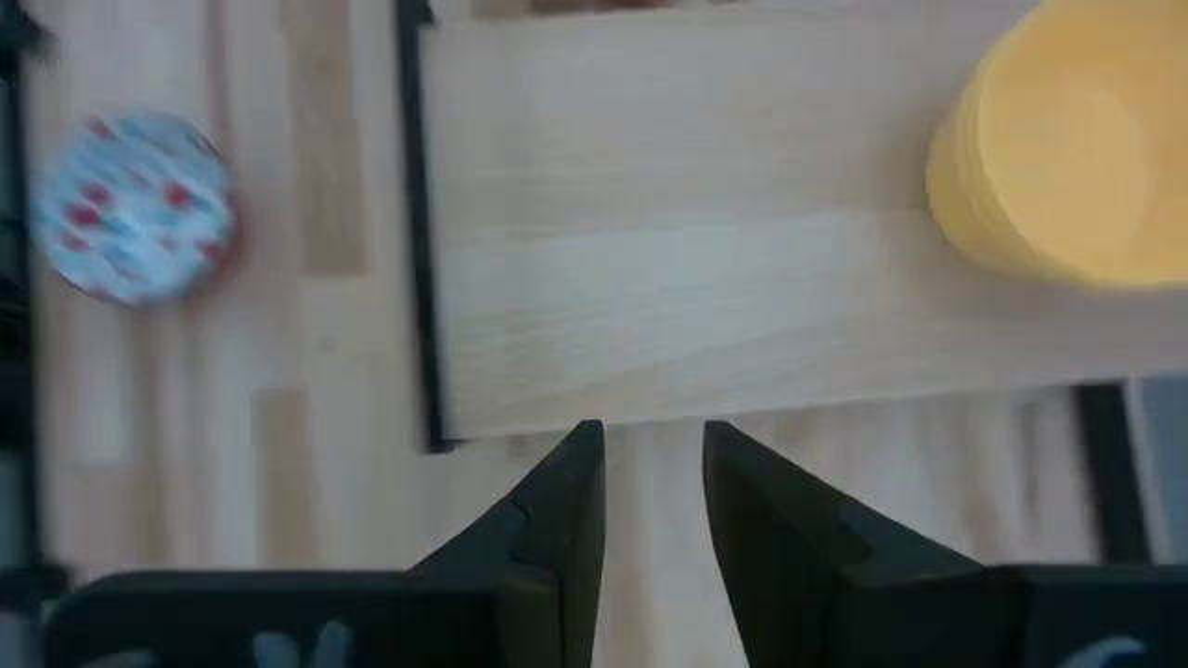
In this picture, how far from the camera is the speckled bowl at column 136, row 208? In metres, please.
0.410 metres
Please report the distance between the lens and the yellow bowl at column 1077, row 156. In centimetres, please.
25.0 centimetres
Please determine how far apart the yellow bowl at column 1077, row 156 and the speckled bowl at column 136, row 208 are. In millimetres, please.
541 millimetres
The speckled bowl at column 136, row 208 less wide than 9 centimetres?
no
